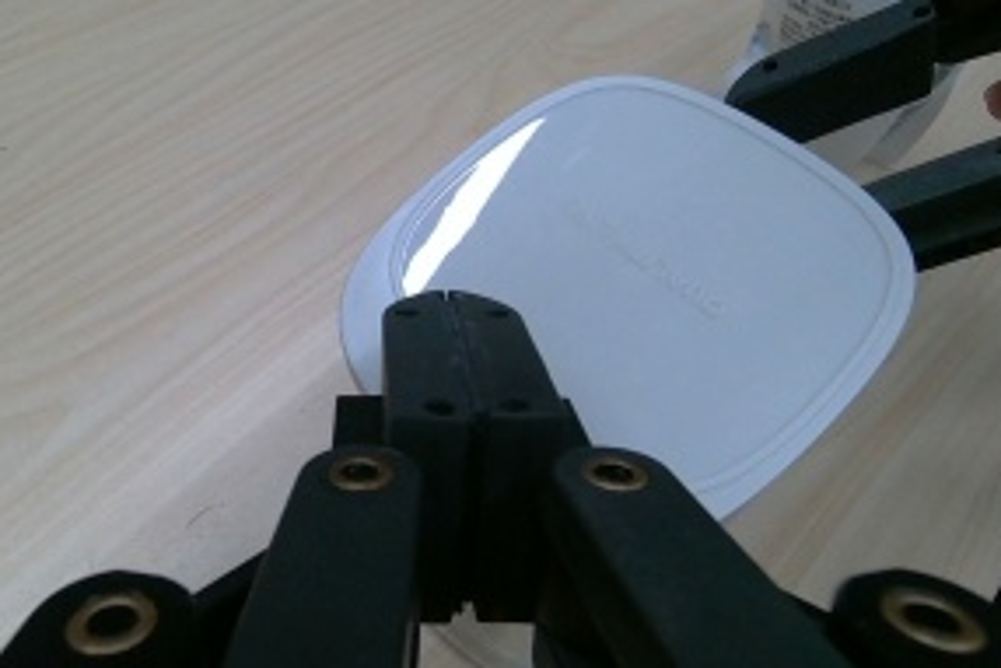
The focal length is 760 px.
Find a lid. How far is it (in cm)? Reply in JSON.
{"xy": [701, 267], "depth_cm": 11.6}
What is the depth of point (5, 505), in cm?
21.9
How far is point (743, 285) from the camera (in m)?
0.112
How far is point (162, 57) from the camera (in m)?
0.347
